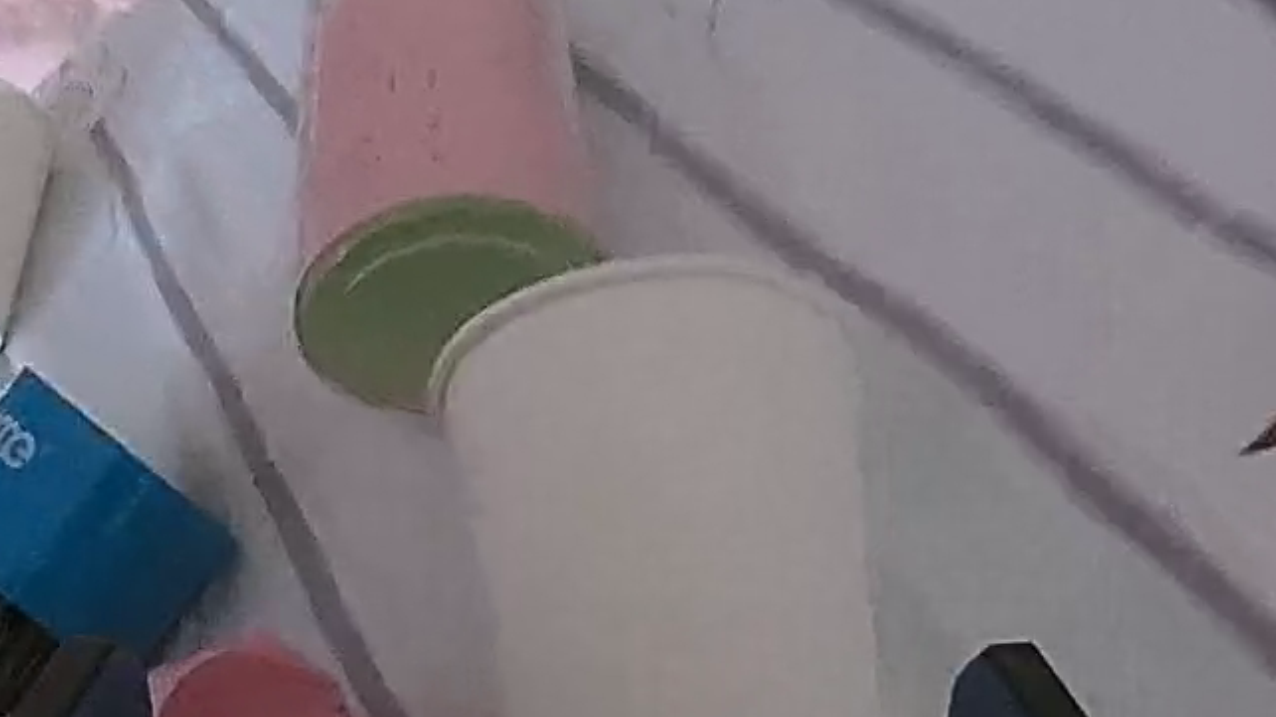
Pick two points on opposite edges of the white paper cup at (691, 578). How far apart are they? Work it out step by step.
Real size ~ 5.5 cm
Opposite edges: (494, 612), (866, 548)
Size in the image = sqrt((866 - 494)**2 + (612 - 548)**2) = 377 px
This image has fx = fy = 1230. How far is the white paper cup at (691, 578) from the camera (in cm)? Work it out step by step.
Depth = focal length * real size / size in the image = 1230 * 5.5 / 377 = 17.9 cm
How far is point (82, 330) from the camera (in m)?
0.368
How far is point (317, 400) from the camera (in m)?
0.300
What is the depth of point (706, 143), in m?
0.289
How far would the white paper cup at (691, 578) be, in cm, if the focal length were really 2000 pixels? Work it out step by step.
Depth = focal length * real size / size in the image = 2000 * 5.5 / 377 = 29.2 cm
